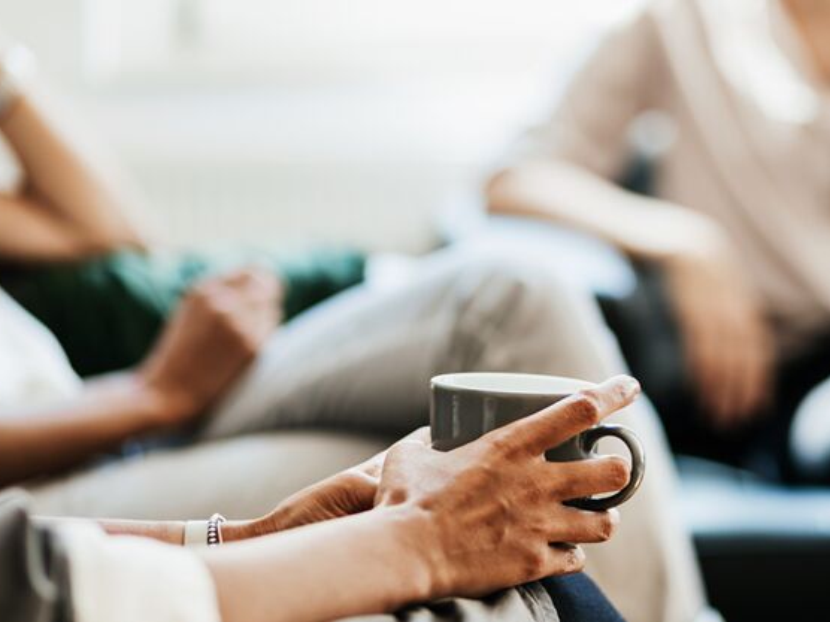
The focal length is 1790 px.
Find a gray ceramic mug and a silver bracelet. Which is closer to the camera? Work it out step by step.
Gray ceramic mug: at (515, 403), depth ≈ 92.9 cm
Silver bracelet: at (2, 85), depth ≈ 154.1 cm
Comparison: 92.9 < 154.1
Answer: gray ceramic mug
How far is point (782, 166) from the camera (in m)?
1.818
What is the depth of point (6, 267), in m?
1.565
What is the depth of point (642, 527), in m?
1.182
